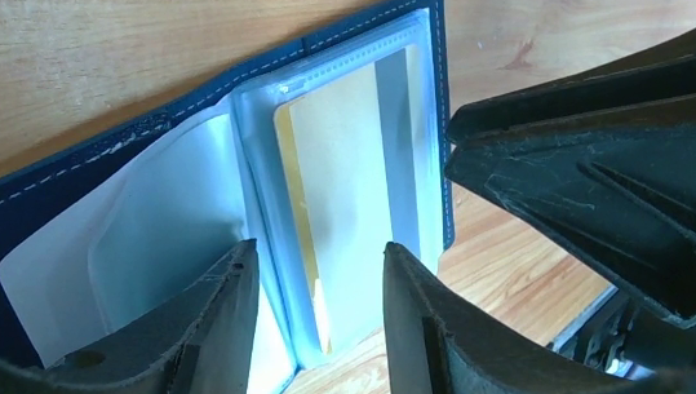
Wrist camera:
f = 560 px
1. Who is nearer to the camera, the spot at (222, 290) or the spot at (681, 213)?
the spot at (222, 290)
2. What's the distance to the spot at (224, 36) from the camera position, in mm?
129 mm
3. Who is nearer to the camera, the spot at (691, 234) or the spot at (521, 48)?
the spot at (691, 234)
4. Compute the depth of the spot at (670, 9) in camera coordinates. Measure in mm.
374 mm
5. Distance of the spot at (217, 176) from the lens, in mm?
135 mm
